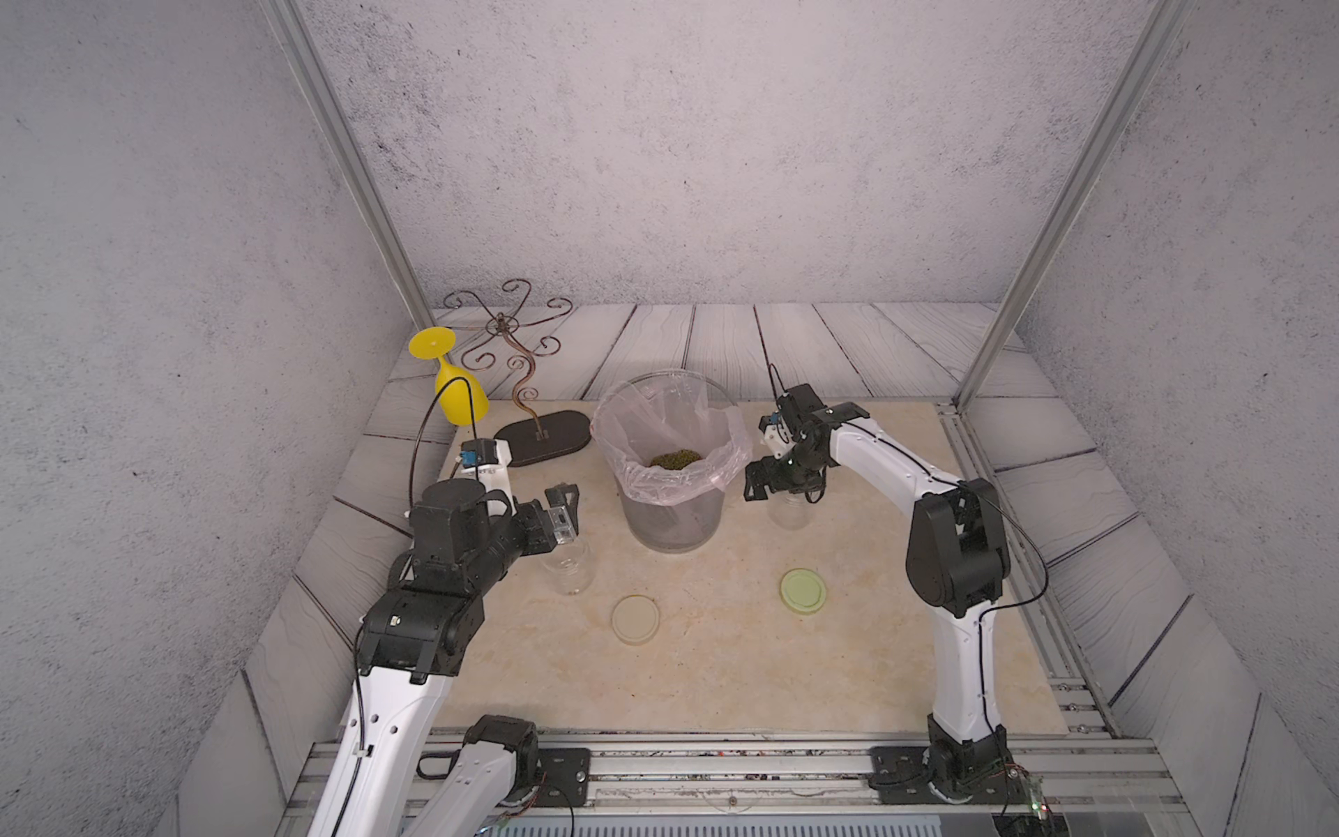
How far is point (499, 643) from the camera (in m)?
0.874
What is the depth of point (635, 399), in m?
0.902
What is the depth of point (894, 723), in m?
0.795
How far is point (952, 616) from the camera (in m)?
0.580
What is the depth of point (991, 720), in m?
0.634
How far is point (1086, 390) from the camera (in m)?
0.897
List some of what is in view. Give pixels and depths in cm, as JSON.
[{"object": "green jar lid", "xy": [801, 589], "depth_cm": 92.6}, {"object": "grey bin with plastic liner", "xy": [641, 416], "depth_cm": 93.2}, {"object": "pile of green mung beans", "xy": [683, 457], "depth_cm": 102.8}]
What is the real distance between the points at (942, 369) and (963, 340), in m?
0.083
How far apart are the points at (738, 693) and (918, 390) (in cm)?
82.5
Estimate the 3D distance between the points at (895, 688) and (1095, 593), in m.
0.384
